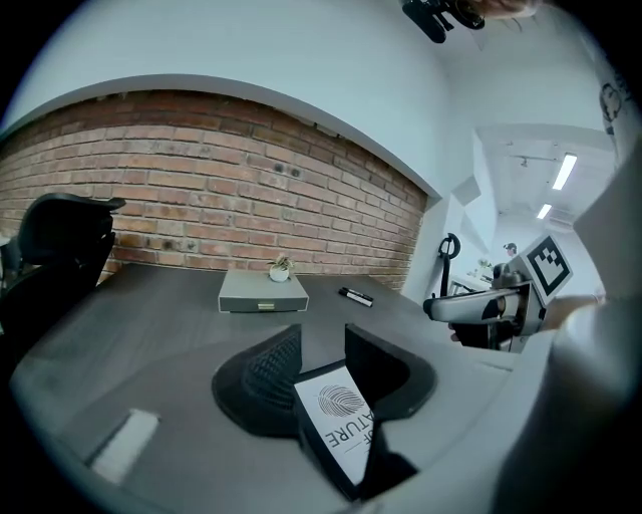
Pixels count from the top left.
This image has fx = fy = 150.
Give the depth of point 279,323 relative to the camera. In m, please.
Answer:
0.349 m
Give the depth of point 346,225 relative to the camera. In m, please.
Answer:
0.755 m
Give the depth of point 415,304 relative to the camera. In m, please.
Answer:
0.622 m
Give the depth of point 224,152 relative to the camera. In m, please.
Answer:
0.425 m
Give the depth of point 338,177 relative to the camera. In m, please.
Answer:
0.662 m
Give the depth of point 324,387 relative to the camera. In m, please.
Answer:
0.203 m
